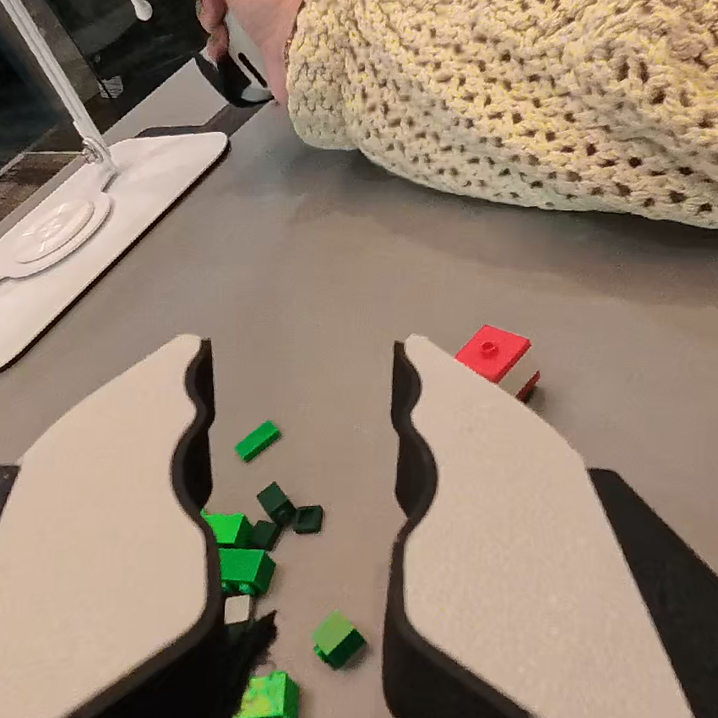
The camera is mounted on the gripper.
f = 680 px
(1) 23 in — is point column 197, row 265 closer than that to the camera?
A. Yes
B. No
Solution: A. Yes
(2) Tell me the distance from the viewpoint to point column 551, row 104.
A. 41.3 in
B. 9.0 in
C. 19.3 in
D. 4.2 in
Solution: B. 9.0 in
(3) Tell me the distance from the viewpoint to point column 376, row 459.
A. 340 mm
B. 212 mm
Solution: B. 212 mm
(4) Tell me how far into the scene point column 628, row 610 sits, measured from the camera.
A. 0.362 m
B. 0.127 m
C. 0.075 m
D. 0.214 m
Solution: C. 0.075 m
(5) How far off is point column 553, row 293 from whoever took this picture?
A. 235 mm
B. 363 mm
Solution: A. 235 mm
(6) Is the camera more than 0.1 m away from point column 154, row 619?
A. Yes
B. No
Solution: B. No
